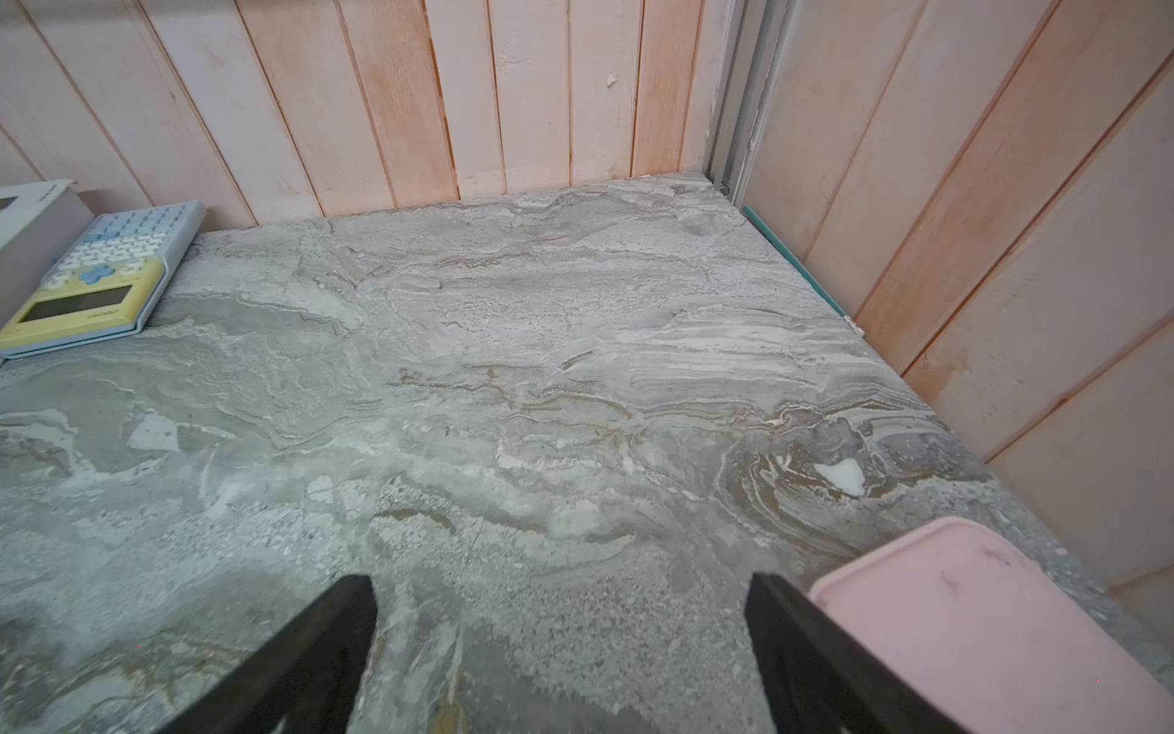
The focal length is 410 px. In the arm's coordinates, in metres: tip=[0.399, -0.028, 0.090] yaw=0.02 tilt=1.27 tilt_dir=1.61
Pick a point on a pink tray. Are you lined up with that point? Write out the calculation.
Pink tray: pixel (948, 602)
Spot straight below the gripper: (575, 679)
Error right in the picture ≈ 0.129 m
Error up in the picture ≈ 0.016 m
Picture right, in the arm's axes = (cos(yaw), sin(yaw)) = (cos(0.02), sin(0.02)) = (1.000, 0.020)
Picture up, in the arm's axes = (-sin(yaw), cos(yaw)) = (-0.020, 1.000)
Move = error right · picture right + error up · picture up = 0.129 · (1.000, 0.020) + 0.016 · (-0.020, 1.000) = (0.129, 0.019) m
Goal = tip + move = (0.399, -0.028) + (0.129, 0.019) = (0.528, -0.009) m
Distance to move = √(0.129² + 0.019²) = 0.130 m
Lined up (within 0.02 m)? 0.130 ≥ 0.02, so no
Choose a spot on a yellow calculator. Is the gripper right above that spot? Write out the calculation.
Yellow calculator: pixel (99, 292)
Spot straight below the gripper: (575, 679)
Error right in the picture ≈ -0.332 m
Error up in the picture ≈ 0.204 m
Picture right, in the arm's axes = (cos(yaw), sin(yaw)) = (cos(0.02), sin(0.02)) = (1.000, 0.020)
Picture up, in the arm's axes = (-sin(yaw), cos(yaw)) = (-0.020, 1.000)
Move = error right · picture right + error up · picture up = -0.332 · (1.000, 0.020) + 0.204 · (-0.020, 1.000) = (-0.336, 0.197) m
Goal = tip + move = (0.399, -0.028) + (-0.336, 0.197) = (0.063, 0.169) m
Distance to move = √((-0.336)² + 0.197²) = 0.389 m
Lined up (within 0.02 m)? 0.389 ≥ 0.02, so no
